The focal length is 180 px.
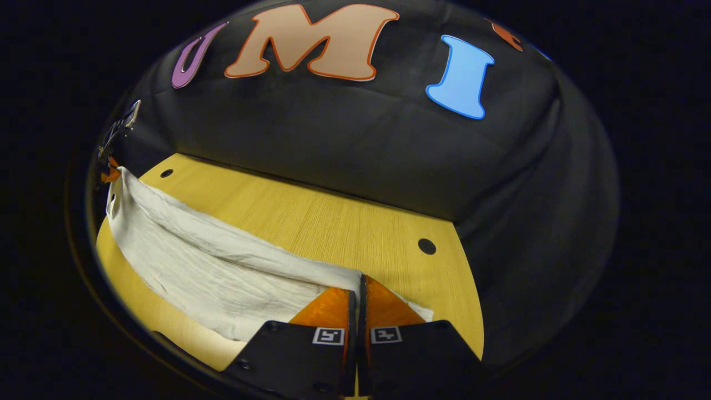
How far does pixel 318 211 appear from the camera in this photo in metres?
0.396

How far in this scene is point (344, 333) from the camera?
0.208ft

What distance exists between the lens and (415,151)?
35.4 cm

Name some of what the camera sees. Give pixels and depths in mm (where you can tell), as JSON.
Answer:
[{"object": "black cloth wall", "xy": [344, 144], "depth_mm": 346}, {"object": "trousers", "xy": [211, 266]}]

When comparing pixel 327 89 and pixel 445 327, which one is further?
pixel 327 89

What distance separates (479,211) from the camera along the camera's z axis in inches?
18.70

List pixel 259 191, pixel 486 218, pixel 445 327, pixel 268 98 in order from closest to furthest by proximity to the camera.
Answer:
1. pixel 445 327
2. pixel 268 98
3. pixel 259 191
4. pixel 486 218

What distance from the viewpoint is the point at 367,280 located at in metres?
0.130

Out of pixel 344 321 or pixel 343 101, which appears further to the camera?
pixel 343 101

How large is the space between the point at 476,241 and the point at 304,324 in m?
0.693

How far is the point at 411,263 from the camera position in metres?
0.346

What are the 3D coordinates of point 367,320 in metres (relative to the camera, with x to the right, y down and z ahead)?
(0.006, 0.074, 0.079)

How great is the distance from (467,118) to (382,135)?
20.9 centimetres

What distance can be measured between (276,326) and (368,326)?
1.90 inches

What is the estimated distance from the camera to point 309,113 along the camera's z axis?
0.974 ft

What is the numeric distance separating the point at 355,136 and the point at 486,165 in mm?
347

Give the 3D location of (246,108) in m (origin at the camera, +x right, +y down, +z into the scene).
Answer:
(-0.234, -0.234, 0.272)

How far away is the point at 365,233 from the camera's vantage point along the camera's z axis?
0.380 metres
